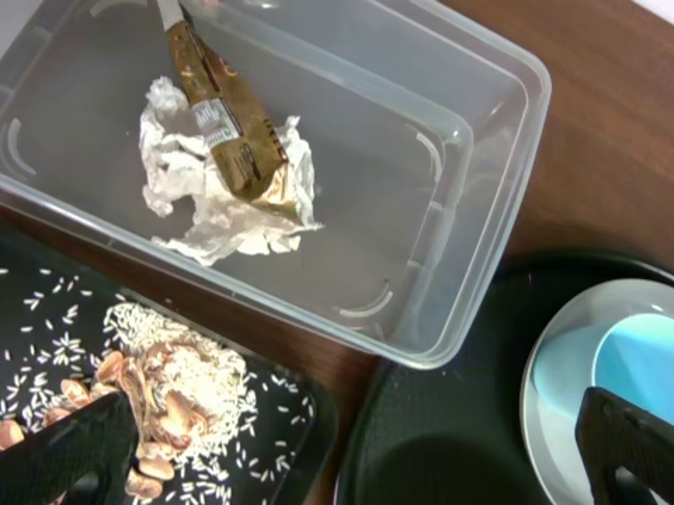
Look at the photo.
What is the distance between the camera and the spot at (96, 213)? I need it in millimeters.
303 millimeters
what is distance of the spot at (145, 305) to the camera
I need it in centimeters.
29.6 centimeters
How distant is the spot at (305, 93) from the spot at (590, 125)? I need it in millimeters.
240 millimeters
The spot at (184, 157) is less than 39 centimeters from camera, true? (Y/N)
Y
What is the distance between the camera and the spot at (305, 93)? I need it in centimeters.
33.9 centimeters
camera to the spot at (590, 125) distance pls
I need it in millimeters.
373 millimeters
